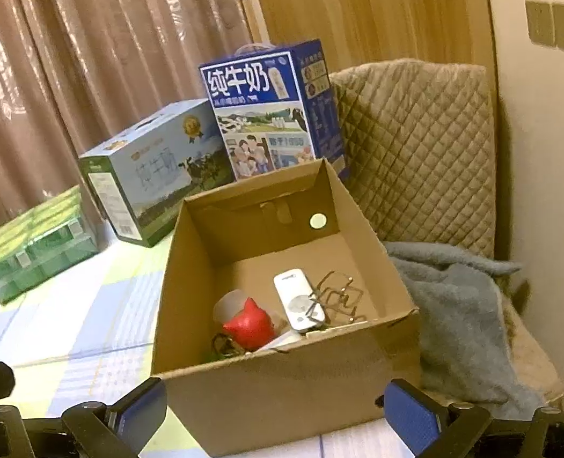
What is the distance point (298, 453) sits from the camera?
330 mm

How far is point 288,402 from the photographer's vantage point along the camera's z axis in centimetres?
30.7

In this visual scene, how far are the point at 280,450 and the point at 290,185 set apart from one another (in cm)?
35.4

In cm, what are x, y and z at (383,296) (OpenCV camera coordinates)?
(10.4, 6.8, 39.9)

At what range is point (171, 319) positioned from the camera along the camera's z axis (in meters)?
0.370

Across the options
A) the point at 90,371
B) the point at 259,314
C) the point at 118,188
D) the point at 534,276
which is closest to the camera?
the point at 259,314

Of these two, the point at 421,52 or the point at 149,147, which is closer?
the point at 149,147

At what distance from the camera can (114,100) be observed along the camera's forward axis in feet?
5.041

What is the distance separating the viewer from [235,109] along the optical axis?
74.0 centimetres

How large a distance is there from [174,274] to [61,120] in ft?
4.843

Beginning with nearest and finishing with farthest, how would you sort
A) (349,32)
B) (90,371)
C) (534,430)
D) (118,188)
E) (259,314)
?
(534,430)
(259,314)
(90,371)
(118,188)
(349,32)

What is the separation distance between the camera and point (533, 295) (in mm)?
855

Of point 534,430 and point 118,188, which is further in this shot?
point 118,188

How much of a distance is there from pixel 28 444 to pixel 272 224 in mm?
542

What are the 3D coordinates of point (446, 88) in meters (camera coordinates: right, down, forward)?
(0.337, -0.300, 0.753)

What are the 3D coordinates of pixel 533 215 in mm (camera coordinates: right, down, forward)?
(581, -52, 807)

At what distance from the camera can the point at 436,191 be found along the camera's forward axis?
84.4 cm

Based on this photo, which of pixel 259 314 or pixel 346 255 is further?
pixel 346 255

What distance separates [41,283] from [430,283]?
2.679ft

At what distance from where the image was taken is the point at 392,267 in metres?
0.322

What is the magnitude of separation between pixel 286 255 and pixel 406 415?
0.499 metres

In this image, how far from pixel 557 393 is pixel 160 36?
1698mm

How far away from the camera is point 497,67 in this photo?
79.0 cm
